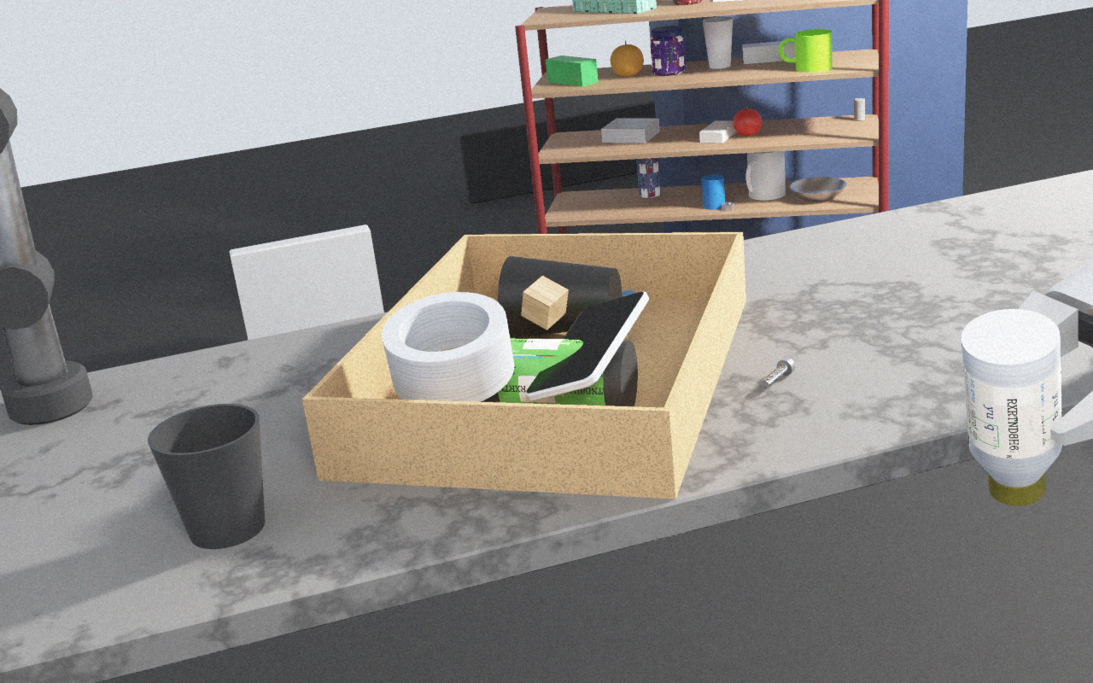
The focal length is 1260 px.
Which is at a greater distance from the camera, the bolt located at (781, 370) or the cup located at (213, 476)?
The bolt, by depth.
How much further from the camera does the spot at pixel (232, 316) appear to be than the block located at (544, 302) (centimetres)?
Just about 234.9 cm.
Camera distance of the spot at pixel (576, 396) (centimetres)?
Close to 106.8 cm.
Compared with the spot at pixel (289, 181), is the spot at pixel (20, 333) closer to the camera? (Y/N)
Y
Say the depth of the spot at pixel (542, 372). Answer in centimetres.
Approximately 106.8 cm.
